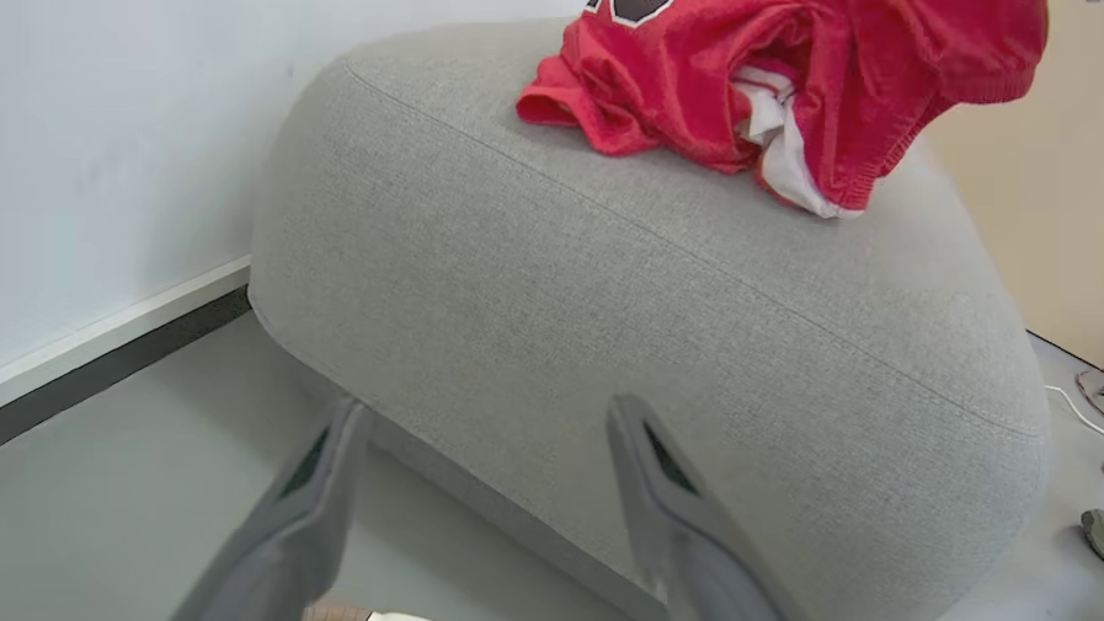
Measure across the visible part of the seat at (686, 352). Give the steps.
Physical span ≈ 53.7 cm
Edges: (258, 205), (1048, 477)
Span in the image = √((1048 − 258)² + (477 − 205)²) = 836 px
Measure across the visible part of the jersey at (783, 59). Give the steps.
Physical span ≈ 26.3 cm
Edges: (543, 59), (1040, 59)
Span in the image = 1040 − 543 = 497 px
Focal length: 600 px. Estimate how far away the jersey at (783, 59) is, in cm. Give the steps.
Distance = focal length × physical span / span in the image = 600 × 26.3 / 497 = 31.8 cm
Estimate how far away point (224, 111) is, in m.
0.498
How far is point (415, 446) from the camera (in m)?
0.483
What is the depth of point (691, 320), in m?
0.343
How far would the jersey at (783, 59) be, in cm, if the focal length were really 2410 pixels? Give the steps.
Distance = focal length × physical span / span in the image = 2410 × 26.3 / 497 = 127.5 cm
